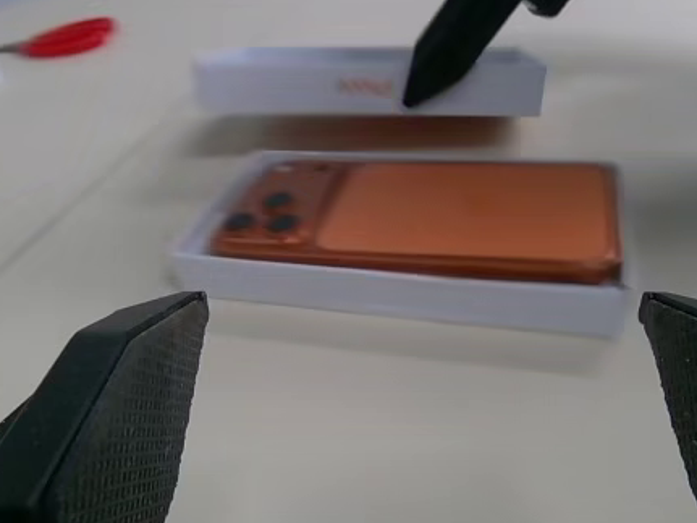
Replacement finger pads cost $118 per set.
Q1. Which one is less deep in the scene, the shallow white box at (x=398, y=295) or the lid at (x=366, y=80)?
A1. The shallow white box.

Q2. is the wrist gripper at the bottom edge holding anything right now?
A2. No, its jaws are open with nothing between them.

Q3. Is the spot at (x=144, y=499) more in the foreground than the spot at (x=566, y=360)? Yes or no?
A3. Yes.

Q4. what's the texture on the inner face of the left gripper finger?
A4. It has a fine grid-like texture.

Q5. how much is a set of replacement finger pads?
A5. $118 per set

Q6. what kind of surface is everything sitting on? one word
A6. Table

Q7. Would you say the spot at (x=374, y=78) or the spot at (x=353, y=209) is farther from the camera?
A7. The spot at (x=374, y=78).

